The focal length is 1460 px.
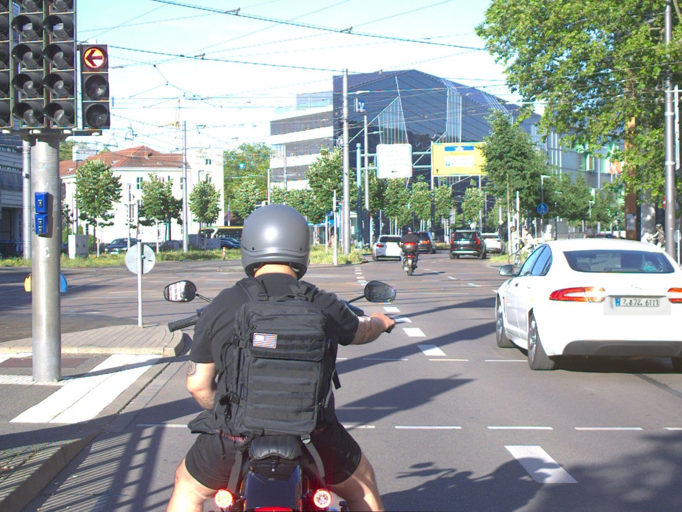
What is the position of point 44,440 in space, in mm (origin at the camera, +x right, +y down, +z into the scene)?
(-2034, 1256, 9989)

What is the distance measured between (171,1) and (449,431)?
51.9ft

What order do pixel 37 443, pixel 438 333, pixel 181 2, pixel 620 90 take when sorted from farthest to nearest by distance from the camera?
pixel 620 90 → pixel 181 2 → pixel 438 333 → pixel 37 443

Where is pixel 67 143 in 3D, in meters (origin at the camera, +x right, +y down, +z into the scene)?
(-2.63, -1.08, 14.03)

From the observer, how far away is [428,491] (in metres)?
8.70

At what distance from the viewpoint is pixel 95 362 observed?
53.1ft

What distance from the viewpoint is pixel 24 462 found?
8.74 metres

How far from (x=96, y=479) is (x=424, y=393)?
533 centimetres

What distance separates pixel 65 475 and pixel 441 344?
36.0 ft

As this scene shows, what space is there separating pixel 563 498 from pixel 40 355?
31.8ft

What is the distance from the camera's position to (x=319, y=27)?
28.6m

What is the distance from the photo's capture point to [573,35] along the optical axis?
62441mm

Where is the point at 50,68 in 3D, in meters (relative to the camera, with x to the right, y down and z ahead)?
(-2.74, -1.76, 13.74)

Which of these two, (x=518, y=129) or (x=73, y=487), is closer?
(x=73, y=487)

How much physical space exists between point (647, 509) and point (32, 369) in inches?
345

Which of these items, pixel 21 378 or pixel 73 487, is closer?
pixel 73 487

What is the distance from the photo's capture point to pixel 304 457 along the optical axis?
488 cm

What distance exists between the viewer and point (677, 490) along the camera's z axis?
8801mm

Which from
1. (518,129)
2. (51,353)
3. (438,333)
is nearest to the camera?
(51,353)

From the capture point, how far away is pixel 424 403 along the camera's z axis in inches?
507

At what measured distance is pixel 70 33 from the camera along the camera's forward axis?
1363 centimetres

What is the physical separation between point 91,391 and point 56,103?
2694mm

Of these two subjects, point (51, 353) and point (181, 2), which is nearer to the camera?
point (51, 353)
